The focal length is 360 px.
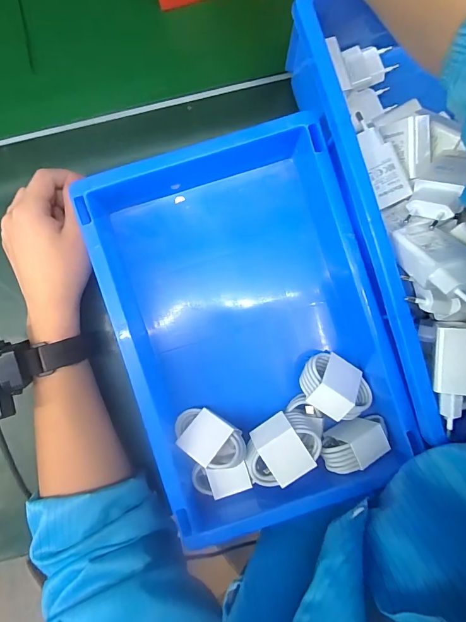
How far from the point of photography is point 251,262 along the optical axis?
34.9 centimetres

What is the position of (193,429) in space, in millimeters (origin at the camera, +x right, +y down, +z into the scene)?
(-34, 103, 312)

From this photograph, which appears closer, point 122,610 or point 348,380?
point 122,610

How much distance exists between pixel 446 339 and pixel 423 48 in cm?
19.1

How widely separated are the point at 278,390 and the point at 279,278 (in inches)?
4.26

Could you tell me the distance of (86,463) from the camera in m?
0.308

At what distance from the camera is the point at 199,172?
343 mm

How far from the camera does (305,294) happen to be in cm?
34.7

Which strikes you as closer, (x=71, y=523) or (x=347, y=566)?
(x=347, y=566)

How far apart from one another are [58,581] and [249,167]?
0.381 m

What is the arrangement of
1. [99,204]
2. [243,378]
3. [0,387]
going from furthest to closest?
[243,378], [99,204], [0,387]

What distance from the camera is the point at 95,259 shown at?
28.6 centimetres

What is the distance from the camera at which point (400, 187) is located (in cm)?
28.7

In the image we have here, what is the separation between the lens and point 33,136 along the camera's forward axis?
34.9 centimetres

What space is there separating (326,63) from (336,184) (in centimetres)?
8.6

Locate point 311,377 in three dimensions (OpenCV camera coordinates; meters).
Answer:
(0.070, 0.059, 0.319)

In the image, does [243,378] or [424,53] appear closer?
[424,53]

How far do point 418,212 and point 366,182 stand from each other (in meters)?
0.048

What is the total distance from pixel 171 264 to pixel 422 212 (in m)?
0.217

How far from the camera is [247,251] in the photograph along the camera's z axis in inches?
13.70

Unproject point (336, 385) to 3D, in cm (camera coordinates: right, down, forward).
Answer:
(9.1, 6.6, 31.5)

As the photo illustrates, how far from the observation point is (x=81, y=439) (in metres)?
0.307

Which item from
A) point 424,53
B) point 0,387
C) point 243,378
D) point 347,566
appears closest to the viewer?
point 347,566
